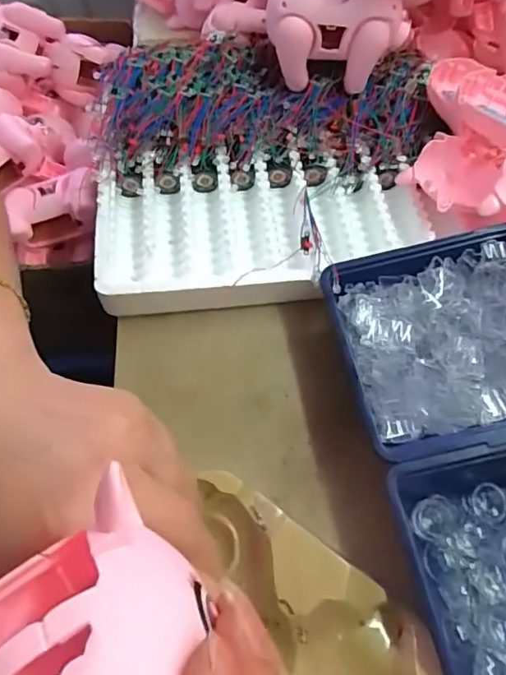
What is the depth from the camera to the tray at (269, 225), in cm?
43.1
